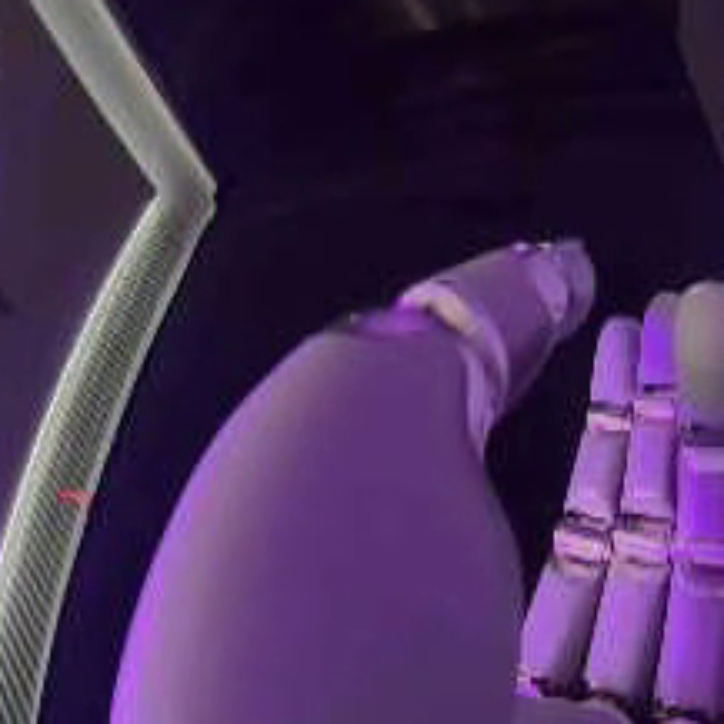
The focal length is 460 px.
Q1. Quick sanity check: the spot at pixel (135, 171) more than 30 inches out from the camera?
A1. yes

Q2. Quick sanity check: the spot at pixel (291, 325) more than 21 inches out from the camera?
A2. yes

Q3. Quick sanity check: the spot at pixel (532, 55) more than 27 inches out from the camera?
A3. yes

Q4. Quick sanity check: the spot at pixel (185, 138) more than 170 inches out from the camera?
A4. no

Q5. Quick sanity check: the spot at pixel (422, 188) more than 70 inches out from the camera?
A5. no

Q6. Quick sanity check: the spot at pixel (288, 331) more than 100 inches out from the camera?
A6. no

